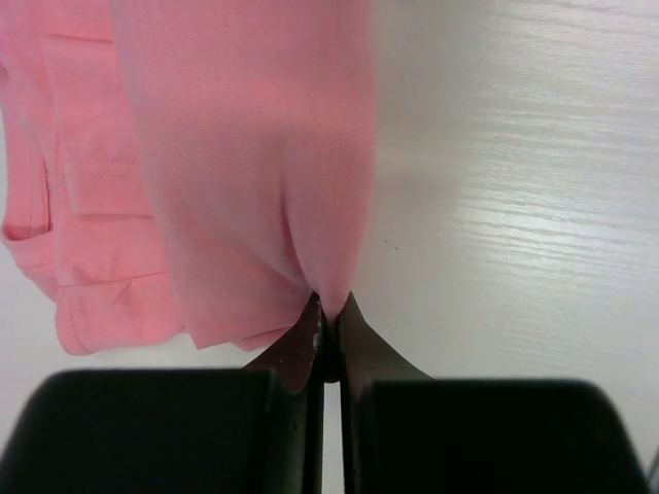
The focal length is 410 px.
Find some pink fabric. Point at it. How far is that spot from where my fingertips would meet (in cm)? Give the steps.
Where the fingertips would meet: pixel (330, 299), depth ≈ 14.9 cm
Pink fabric: pixel (237, 143), depth ≈ 14.7 cm
Ahead = object depth - fingertip depth = 14.7 - 14.9 = -0.2 cm
Right of the fingertips ≈ -3.4 cm
Down from the fingertips ≈ -5.7 cm
Straight-line distance = sqrt(ahead^2 + right^2 + down^2) = sqrt((-0.2)^2 + (-3.4)^2 + (-5.7)^2) = 6.6 cm
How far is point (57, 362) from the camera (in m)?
0.235
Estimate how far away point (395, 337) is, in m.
0.183
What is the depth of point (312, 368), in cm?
8.2
